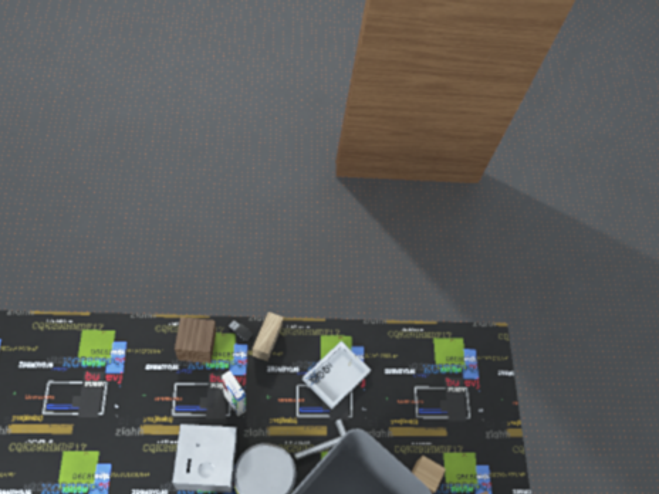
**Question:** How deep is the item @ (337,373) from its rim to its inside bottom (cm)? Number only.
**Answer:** 0.9

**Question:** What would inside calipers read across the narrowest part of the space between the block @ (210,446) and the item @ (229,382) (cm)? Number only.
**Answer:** 3.0

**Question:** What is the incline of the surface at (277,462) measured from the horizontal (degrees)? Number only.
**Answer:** 0

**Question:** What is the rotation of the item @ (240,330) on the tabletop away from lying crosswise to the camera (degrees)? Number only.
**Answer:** 37

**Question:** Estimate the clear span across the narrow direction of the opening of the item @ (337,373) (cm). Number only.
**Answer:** 5.4

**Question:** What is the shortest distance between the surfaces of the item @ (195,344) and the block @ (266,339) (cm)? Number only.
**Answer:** 6.0

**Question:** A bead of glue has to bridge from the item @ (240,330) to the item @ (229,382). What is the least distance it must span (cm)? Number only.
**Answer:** 7.8

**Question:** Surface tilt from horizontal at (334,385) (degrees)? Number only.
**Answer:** 1

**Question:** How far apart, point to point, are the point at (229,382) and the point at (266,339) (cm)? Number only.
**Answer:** 11.6

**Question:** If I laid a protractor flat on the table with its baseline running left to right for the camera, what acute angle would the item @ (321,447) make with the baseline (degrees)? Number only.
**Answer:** 22

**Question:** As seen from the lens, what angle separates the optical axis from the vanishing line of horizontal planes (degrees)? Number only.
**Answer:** 61

